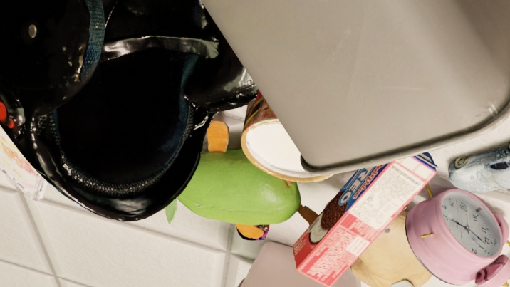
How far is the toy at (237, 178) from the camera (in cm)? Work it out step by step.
Edge pixels: (201, 157), (301, 211)
Actual size ≈ 15.4 cm
Apparent size = sqrt((301 - 201)^2 + (211 - 157)^2) = 114 px
Focal length ≈ 650 px
Depth = focal length * actual size / apparent size = 650 * 15.4 / 114 = 87.8 cm
